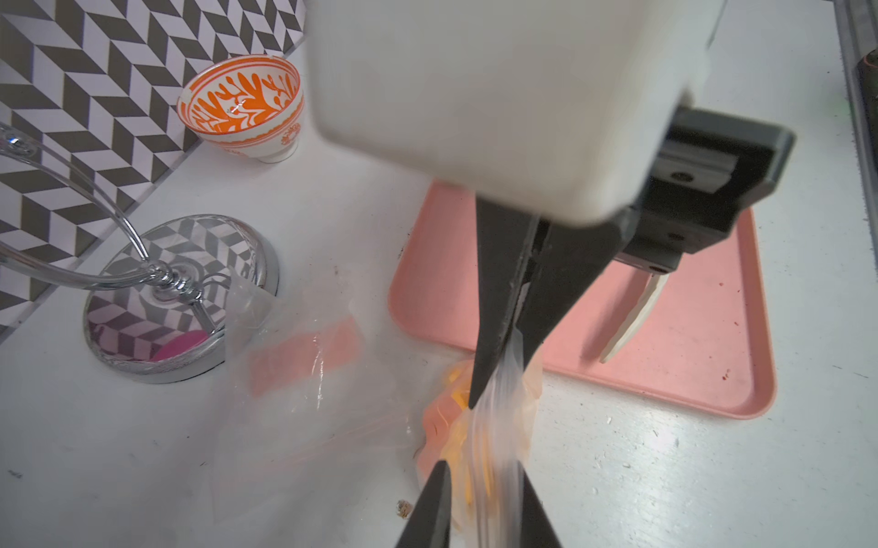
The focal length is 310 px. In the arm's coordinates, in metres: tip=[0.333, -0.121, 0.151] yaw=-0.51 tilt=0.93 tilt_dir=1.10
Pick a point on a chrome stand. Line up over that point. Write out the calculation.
Chrome stand: pixel (180, 294)
Where the gripper would land: (472, 456)
Offset right in the picture ≈ -0.250 m
Offset up in the picture ≈ 0.118 m
Picture right, in the arm's axes = (cos(yaw), sin(yaw)) = (cos(-0.51), sin(-0.51)) = (0.873, -0.488)
Picture up, in the arm's axes = (-sin(yaw), cos(yaw)) = (0.488, 0.873)
Move = offset right × picture right + offset up × picture up = -0.250 × (0.873, -0.488) + 0.118 × (0.488, 0.873) = (-0.161, 0.225) m
New position = tip + move = (0.333, -0.121) + (-0.161, 0.225) = (0.172, 0.104) m
Length of the move = √((-0.161)² + 0.225²) = 0.277 m
Lined up to begin with (within 0.02 m)? 0.277 ≥ 0.02, so no
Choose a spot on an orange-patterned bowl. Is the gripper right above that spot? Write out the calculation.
Orange-patterned bowl: pixel (242, 109)
Where the gripper would land: (472, 456)
Offset right in the picture ≈ -0.253 m
Offset up in the picture ≈ 0.331 m
Picture right, in the arm's axes = (cos(yaw), sin(yaw)) = (cos(-0.51), sin(-0.51)) = (0.873, -0.488)
Picture up, in the arm's axes = (-sin(yaw), cos(yaw)) = (0.488, 0.873)
Move = offset right × picture right + offset up × picture up = -0.253 × (0.873, -0.488) + 0.331 × (0.488, 0.873) = (-0.059, 0.412) m
New position = tip + move = (0.333, -0.121) + (-0.059, 0.412) = (0.274, 0.291) m
Length of the move = √((-0.059)² + 0.412²) = 0.416 m
Lined up (within 0.02 m)? 0.416 ≥ 0.02, so no
